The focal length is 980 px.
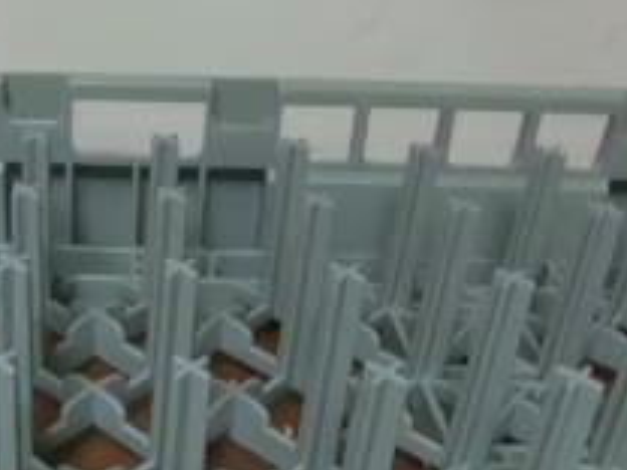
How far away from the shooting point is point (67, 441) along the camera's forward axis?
346 mm

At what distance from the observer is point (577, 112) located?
0.46 metres

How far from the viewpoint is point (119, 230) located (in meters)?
0.45

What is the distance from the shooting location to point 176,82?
42.7 cm

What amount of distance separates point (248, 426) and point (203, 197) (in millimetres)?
121

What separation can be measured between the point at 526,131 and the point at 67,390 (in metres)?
0.22

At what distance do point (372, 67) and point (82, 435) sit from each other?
1.036 ft

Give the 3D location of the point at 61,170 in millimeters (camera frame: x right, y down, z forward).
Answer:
(-113, -29, 430)

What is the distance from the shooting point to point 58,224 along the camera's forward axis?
0.44 meters

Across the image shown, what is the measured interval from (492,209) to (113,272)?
168mm

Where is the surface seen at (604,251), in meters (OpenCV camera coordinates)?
(0.105, 0.007, 0.400)

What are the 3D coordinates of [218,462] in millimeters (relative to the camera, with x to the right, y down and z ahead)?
(-35, 83, 355)

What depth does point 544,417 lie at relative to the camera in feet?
0.95

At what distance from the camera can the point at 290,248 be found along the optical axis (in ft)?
1.43

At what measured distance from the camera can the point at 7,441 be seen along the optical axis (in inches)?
10.85

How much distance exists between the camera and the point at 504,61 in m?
0.60
